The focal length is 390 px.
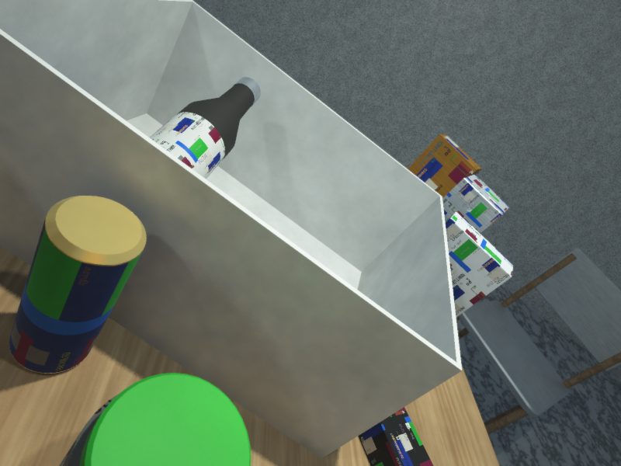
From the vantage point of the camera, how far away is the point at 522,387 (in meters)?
1.379

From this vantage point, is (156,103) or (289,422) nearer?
(289,422)

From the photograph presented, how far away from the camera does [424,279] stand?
15.72 inches

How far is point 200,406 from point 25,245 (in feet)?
0.703

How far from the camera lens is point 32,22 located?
0.973 ft

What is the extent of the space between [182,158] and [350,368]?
0.217m

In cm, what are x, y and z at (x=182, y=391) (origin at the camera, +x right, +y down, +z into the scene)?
(-7.0, 8.6, 21.4)

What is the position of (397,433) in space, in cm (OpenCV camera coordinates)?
(8.5, 19.4, 38.2)

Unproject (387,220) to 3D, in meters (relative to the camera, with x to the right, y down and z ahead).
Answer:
(0.109, -0.017, 0.555)

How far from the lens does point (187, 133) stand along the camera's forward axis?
0.347 meters

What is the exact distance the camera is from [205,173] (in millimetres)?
360

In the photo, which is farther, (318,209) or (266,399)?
(318,209)

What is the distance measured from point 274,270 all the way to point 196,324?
0.303 ft

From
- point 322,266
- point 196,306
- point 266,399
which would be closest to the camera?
point 322,266

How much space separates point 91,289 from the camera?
22.6 centimetres

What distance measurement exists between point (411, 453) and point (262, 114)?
427 millimetres

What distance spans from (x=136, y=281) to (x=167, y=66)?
1.128 ft

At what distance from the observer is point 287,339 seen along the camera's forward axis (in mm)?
295

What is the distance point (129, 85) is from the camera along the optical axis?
474mm

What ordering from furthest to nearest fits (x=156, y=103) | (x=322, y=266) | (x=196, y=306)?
(x=156, y=103) → (x=196, y=306) → (x=322, y=266)

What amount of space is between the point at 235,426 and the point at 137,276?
14.4 centimetres

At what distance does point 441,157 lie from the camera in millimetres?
730

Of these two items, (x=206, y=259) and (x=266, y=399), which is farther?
(x=266, y=399)
